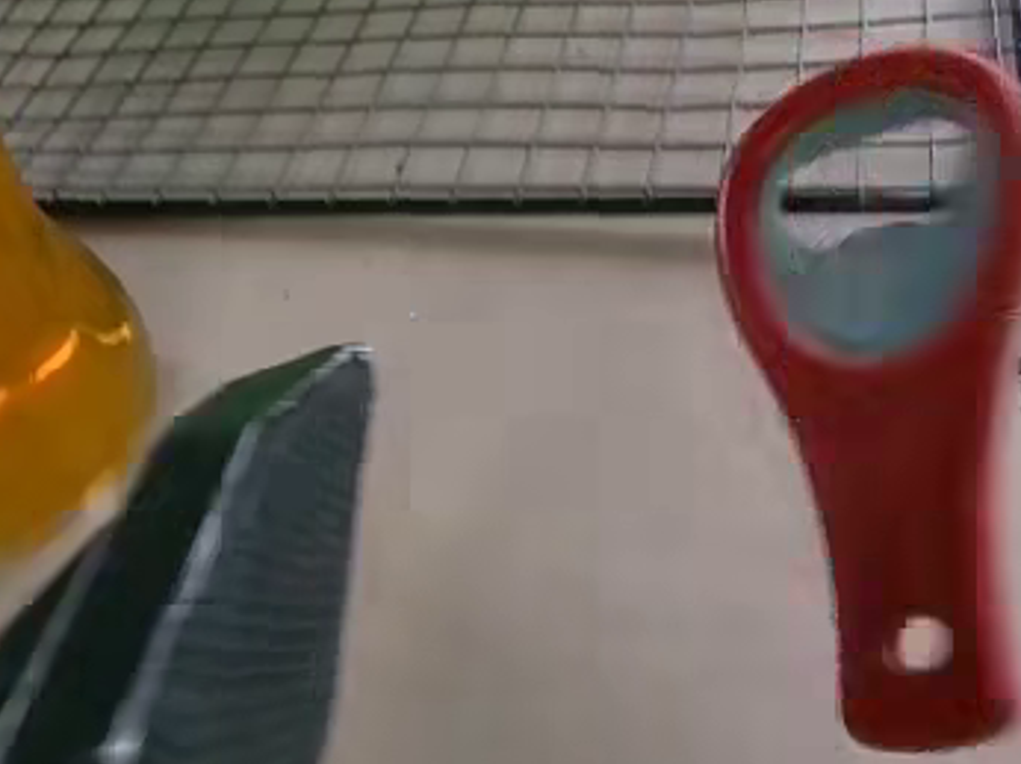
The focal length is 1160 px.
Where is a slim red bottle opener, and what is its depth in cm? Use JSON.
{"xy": [892, 355], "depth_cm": 9.4}
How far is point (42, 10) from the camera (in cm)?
29.3
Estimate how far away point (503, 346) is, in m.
0.200
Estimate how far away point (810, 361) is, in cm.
9.7
